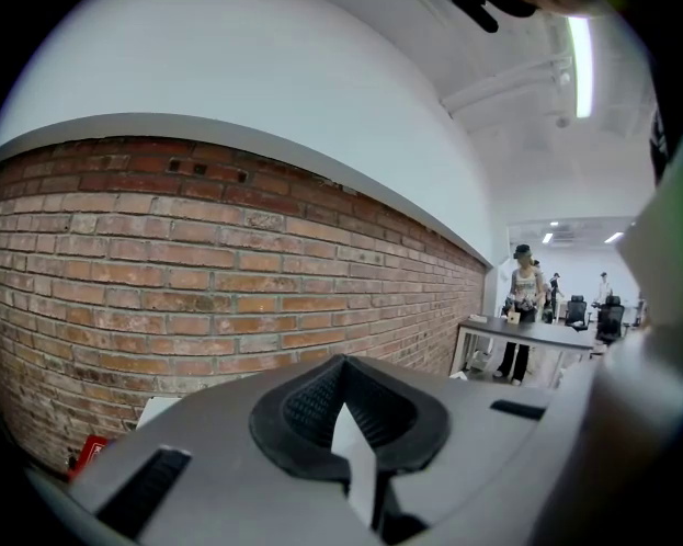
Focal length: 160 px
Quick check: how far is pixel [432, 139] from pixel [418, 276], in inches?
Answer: 33.0
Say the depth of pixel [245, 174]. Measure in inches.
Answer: 15.4
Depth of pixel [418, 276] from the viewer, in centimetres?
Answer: 87.8
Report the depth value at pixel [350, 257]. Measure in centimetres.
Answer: 60.5
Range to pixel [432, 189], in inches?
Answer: 27.5
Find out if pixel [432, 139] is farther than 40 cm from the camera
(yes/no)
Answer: Yes.
